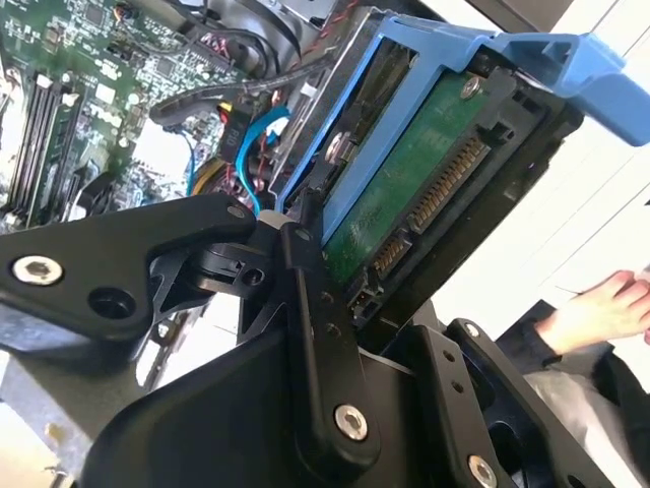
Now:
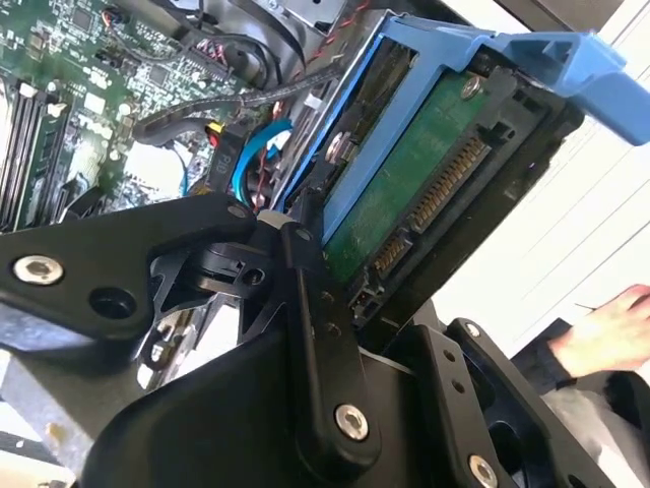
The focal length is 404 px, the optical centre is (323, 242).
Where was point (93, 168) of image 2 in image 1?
[104, 154]
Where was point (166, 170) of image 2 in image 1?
[173, 154]
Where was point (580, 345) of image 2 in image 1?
[565, 328]
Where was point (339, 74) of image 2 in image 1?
[332, 64]
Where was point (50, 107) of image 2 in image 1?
[65, 97]
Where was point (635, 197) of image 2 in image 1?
[610, 182]
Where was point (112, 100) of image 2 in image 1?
[121, 90]
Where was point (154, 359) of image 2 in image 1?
[161, 336]
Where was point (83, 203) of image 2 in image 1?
[95, 188]
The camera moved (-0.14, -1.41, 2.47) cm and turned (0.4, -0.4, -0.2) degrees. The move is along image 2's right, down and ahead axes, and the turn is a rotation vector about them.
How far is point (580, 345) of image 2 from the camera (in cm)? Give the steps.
In image 1: (565, 328)
Lens distortion: small
Corrected for the turn = (565, 328) rotated by (-0.4, 0.4, 0.2) degrees = (569, 332)
Disparity in y = 332 − 345 = -13 px
Pixels from centre = 332 − 242 = 90 px
Depth = (focal length × move down − pixels from centre × move ahead) / disparity = (404 × (-1.41) − 90 × 2.47) / (-13) = (-569.64 − 222.3) / (-13) = -791.94 / (-13) = 60.9 cm
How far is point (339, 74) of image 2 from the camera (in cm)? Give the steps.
In image 1: (332, 64)
Lens distortion: small
Corrected for the turn = (332, 64) rotated by (-0.4, 0.4, 0.2) degrees = (335, 67)
Disparity in y = 67 − 74 = -7 px, too small to triangulate
Estimated depth ≈ 20.0 cm
